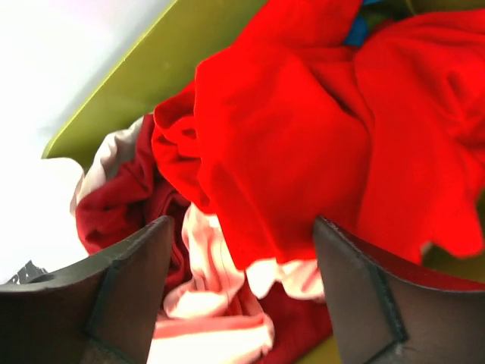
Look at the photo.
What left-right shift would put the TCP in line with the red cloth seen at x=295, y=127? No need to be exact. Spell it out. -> Right by twenty-seven millimetres
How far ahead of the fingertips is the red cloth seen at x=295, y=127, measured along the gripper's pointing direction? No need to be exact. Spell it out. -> Thirty-seven millimetres
